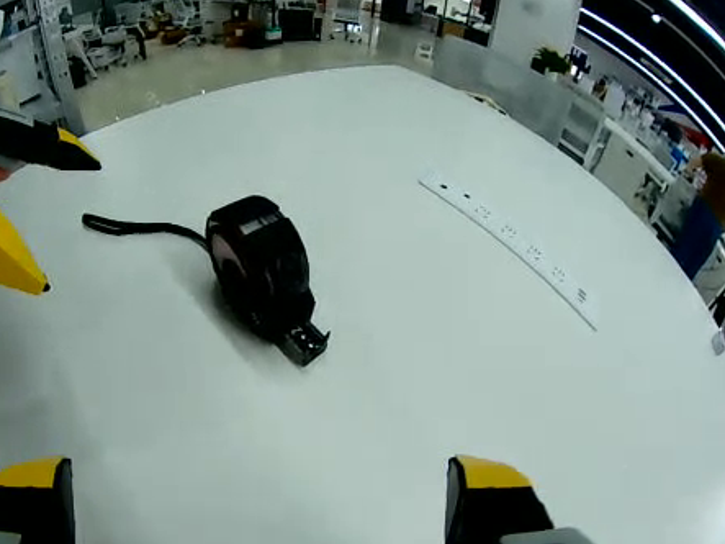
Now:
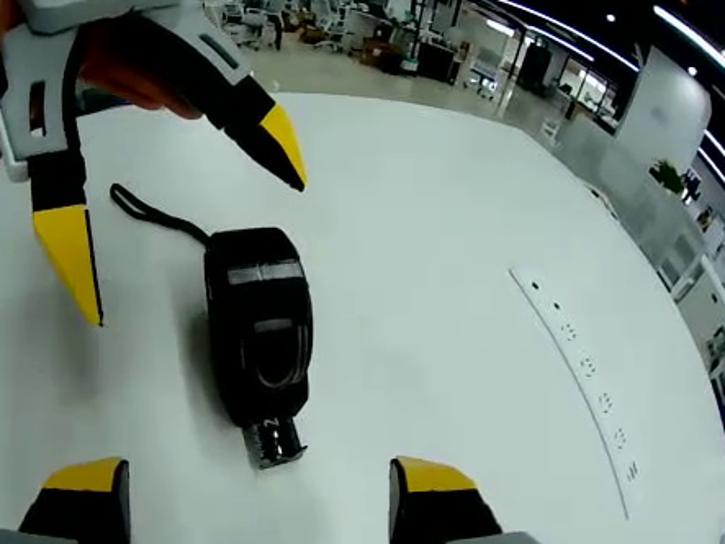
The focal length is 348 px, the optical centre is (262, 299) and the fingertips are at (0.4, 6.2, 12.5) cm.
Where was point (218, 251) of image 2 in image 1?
[224, 218]
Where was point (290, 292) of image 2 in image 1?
[284, 230]
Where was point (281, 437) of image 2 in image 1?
[308, 337]
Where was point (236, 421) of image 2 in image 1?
[270, 340]
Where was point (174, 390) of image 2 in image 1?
[214, 339]
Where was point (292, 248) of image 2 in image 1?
[271, 203]
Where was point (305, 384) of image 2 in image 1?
[310, 293]
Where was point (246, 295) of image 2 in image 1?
[257, 239]
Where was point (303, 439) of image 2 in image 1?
[323, 330]
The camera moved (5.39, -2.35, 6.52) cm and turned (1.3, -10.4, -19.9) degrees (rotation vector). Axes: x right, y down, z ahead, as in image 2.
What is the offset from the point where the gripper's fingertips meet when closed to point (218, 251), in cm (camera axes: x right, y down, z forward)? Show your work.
In image 1: (224, 218)
Lens distortion: small
Without the rotation = (224, 218) rotated by (-1.3, 10.4, 19.9) degrees = (315, 229)
Shift in x = 315 - 218 = 97 px
Pixels from centre = 315 - 262 = 53 px
Depth = (focal length * move right - pixels from centre * move ahead) / shift = (348 * 5.39 - 53 * 6.52) / 97 = (1875.72 - 345.56) / 97 = 1530.16 / 97 = 15.8 cm
Right of the camera = (x - centre x) * depth / focal length = (218 - 262) * 15.8 / 348 = -2.0 cm
Down from the camera = (y - centre y) * depth / focal length = (251 - 299) * 15.8 / 348 = -2.2 cm
Offset = (right, down, depth) - fingertips = (-2.0, -2.2, 15.8) - (0.4, 6.2, 12.5) = (-2.4, -8.4, 3.3) cm
Would the fingertips close on that exact spot? no
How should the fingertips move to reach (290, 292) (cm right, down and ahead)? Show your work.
In image 1: (284, 230)
Lens distortion: small
Without the rotation = (284, 230) rotated by (-1.3, 10.4, 19.9) degrees = (369, 259)
Shift in x = 369 - 290 = 79 px
Pixels from centre = 369 - 262 = 107 px
Depth = (focal length * move right - pixels from centre * move ahead) / shift = (348 * 5.39 - 107 * 6.52) / 79 = (1875.72 - 697.64) / 79 = 1178.08 / 79 = 14.9 cm
Right of the camera = (x - centre x) * depth / focal length = (290 - 262) * 14.9 / 348 = 1.2 cm
Down from the camera = (y - centre y) * depth / focal length = (292 - 299) * 14.9 / 348 = -0.3 cm
Offset = (right, down, depth) - fingertips = (1.2, -0.3, 14.9) - (0.4, 6.2, 12.5) = (0.8, -6.5, 2.4) cm
Would the fingertips close on that exact spot? no
